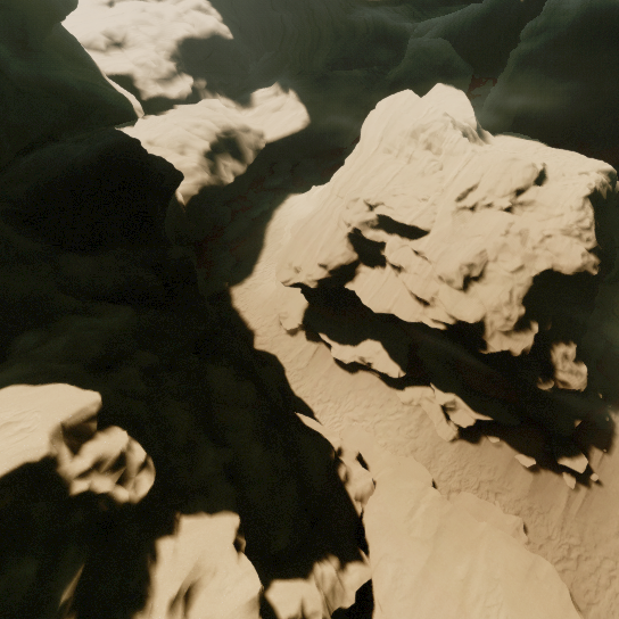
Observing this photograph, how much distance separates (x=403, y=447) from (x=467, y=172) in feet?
44.4

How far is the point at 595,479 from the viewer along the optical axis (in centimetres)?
1419

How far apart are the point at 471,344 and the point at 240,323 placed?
13.1m

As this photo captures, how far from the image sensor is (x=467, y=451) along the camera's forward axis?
15304 millimetres

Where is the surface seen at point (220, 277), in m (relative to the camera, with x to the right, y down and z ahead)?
(-6.19, -2.26, 25.43)

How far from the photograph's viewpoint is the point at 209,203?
26957 mm

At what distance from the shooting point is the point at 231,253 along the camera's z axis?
27.3 metres

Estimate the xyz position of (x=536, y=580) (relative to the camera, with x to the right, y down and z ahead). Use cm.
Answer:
(630, 752, 999)

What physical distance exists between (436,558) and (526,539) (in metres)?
5.43

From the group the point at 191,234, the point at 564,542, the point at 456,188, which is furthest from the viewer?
the point at 191,234

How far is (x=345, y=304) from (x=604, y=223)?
43.0 ft

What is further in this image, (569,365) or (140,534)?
(569,365)

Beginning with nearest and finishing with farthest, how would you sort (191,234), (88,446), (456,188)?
(88,446), (456,188), (191,234)

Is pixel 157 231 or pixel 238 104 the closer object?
pixel 157 231

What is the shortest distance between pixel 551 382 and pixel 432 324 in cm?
517

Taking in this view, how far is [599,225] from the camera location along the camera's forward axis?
1646 centimetres

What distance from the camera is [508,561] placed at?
10.1 m

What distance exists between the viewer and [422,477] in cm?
1441

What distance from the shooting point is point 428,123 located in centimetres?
1981

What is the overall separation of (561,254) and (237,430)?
15.1 metres

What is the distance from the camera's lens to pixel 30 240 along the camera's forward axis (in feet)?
46.6

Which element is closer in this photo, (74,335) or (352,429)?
(74,335)

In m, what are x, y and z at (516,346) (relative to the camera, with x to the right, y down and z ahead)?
(8.36, 1.49, 14.55)
